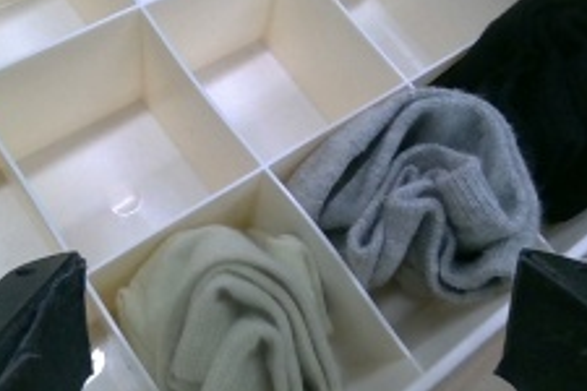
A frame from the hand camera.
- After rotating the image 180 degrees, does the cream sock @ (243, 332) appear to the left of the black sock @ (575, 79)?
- No.
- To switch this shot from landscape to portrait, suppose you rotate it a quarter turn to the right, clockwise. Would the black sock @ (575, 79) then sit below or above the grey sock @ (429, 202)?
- Below.
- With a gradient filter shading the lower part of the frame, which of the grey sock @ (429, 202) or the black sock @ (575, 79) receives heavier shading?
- The grey sock.
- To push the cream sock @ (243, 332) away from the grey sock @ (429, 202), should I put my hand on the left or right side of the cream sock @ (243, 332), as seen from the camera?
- Right.
